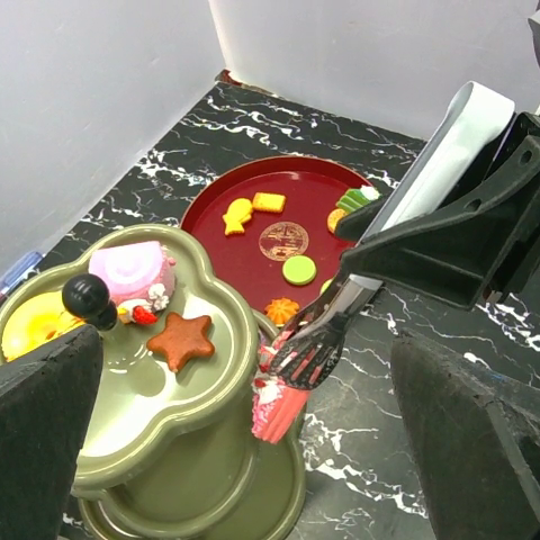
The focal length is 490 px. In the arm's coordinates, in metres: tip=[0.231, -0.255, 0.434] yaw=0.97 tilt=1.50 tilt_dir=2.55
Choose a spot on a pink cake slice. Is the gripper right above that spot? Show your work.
Pink cake slice: at (133, 267)
Going straight down, the gripper lands at: (293, 532)
Offset right in the picture ≈ -0.100 m
Offset up in the picture ≈ 0.139 m
Picture right, in the arm's axes = (cos(yaw), sin(yaw)) = (cos(0.97), sin(0.97)) = (0.565, 0.825)
Picture up, in the arm's axes = (-sin(yaw), cos(yaw)) = (-0.825, 0.565)
Move = offset right · picture right + offset up · picture up = -0.100 · (0.565, 0.825) + 0.139 · (-0.825, 0.565) = (-0.171, -0.004) m
Goal = tip + move = (0.231, -0.255) + (-0.171, -0.004) = (0.060, -0.259) m
Length of the move = √((-0.171)² + (-0.004)²) = 0.171 m
Lined up (within 0.02 m)? 0.171 ≥ 0.02, so no
